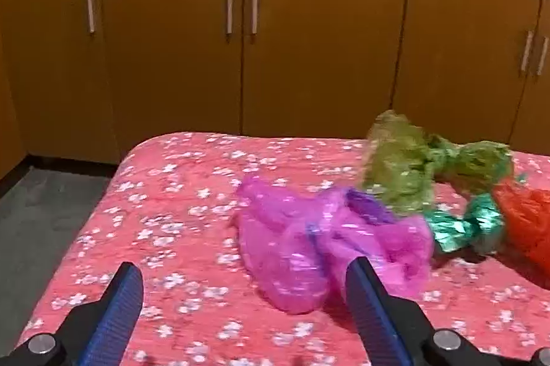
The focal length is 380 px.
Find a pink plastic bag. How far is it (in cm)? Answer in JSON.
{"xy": [300, 245], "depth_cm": 19.5}
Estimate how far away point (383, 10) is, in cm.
79.1
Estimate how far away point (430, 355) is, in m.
0.069
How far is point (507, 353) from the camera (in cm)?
16.3
